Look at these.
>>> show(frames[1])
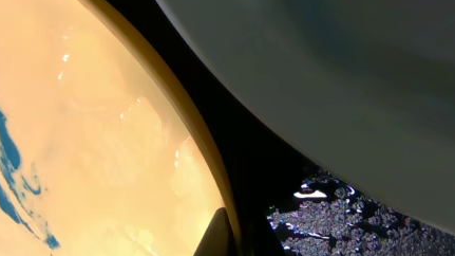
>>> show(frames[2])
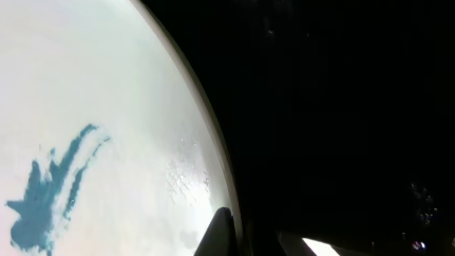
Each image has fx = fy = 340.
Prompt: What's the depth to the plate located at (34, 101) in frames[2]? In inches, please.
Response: 4.5

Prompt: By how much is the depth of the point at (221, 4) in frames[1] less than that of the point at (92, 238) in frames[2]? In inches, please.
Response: 2.3

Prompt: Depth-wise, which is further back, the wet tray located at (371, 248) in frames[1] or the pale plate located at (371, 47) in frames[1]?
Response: wet tray

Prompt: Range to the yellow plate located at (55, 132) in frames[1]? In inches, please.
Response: 4.4

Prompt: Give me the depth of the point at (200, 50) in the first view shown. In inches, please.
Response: 2.5

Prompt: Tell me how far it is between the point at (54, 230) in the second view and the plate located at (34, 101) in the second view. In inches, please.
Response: 1.9

